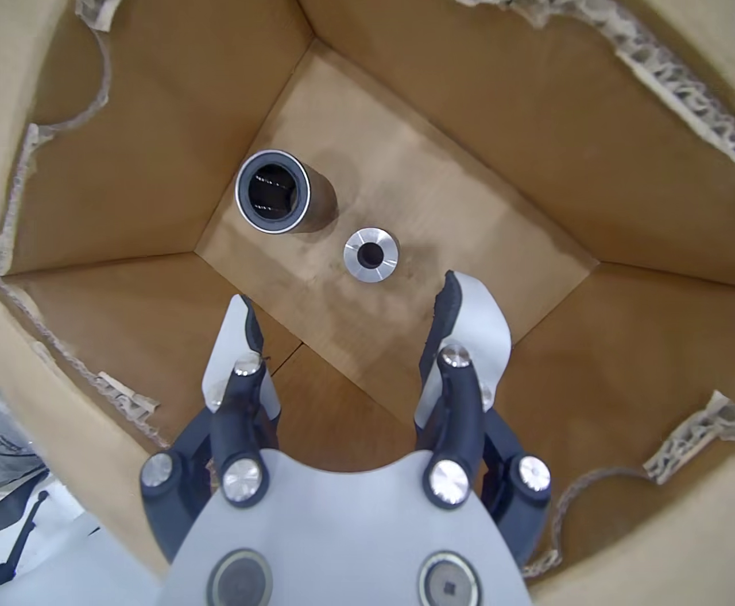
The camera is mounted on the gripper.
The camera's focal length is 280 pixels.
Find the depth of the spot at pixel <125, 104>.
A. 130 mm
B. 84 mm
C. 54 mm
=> A
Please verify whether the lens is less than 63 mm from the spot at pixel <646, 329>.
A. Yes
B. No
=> B
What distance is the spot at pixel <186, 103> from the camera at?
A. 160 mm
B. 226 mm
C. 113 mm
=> A
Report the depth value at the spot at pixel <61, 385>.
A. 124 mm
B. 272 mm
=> A
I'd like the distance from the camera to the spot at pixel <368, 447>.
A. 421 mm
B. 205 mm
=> B
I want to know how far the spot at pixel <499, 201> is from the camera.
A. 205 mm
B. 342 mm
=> A
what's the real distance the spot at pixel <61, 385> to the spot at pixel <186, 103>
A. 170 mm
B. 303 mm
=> A
